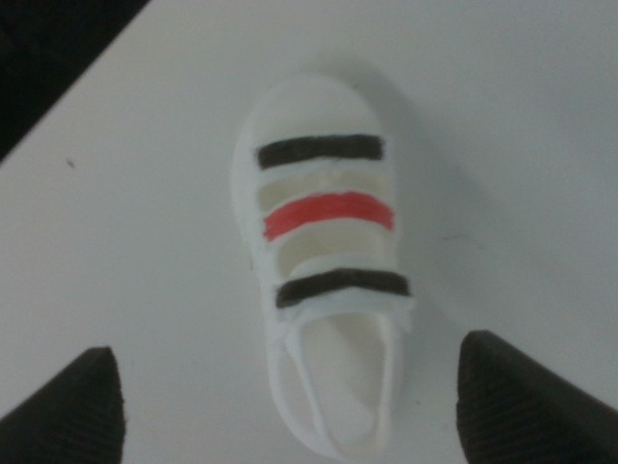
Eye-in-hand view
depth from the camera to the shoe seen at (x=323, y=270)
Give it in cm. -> Depth: 18.4 cm.
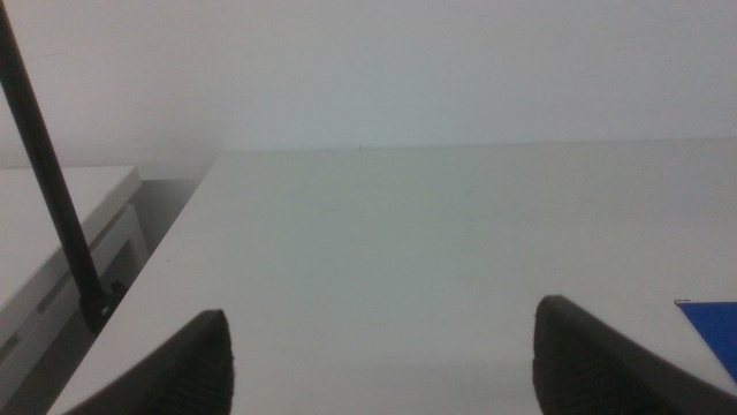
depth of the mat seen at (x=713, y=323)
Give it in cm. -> Depth: 33.9 cm.
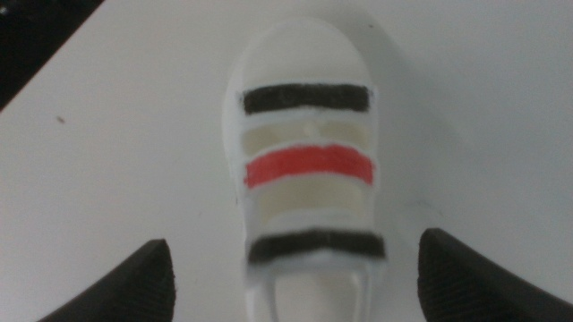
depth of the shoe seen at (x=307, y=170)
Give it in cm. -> Depth: 12.7 cm.
